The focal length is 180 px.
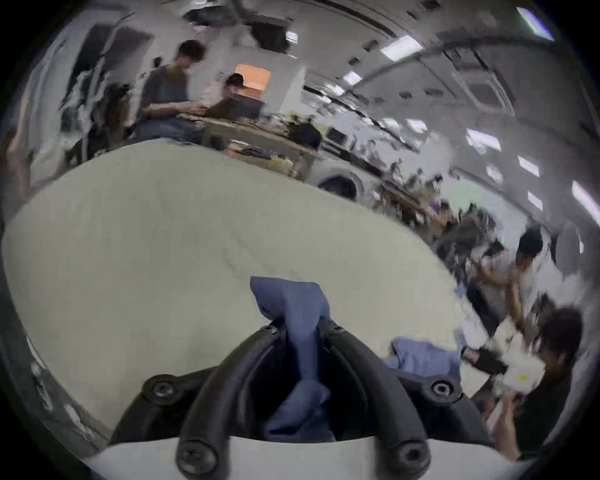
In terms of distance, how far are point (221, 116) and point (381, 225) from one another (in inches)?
54.72

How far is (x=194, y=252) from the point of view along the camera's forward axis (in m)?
0.316

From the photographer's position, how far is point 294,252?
45.0 cm

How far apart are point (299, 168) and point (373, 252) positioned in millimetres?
933

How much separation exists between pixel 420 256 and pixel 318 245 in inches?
26.28

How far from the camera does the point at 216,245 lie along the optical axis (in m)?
0.357

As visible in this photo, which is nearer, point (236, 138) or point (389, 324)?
point (389, 324)

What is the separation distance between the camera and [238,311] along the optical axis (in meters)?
0.264

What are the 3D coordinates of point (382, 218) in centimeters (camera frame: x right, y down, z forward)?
(55.6, -14.7, 111.2)

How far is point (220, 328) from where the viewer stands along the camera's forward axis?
0.751 ft

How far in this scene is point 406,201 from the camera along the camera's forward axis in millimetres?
1429

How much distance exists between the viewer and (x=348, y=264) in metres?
0.501

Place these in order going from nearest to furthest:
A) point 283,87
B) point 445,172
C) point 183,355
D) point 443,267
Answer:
point 183,355, point 443,267, point 283,87, point 445,172

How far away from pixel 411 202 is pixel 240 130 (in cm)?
154.8

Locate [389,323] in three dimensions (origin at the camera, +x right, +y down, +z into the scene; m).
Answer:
(0.212, 0.199, 0.361)

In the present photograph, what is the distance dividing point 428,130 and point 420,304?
7452mm

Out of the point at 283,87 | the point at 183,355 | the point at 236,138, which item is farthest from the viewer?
the point at 283,87

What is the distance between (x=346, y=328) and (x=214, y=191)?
55.5 cm

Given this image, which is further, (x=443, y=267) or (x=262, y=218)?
(x=443, y=267)

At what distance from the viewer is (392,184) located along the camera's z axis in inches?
54.38

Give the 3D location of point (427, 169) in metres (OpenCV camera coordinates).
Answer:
(4.583, -2.557, 5.021)

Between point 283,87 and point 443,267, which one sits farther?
point 283,87

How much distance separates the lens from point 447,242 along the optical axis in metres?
1.220
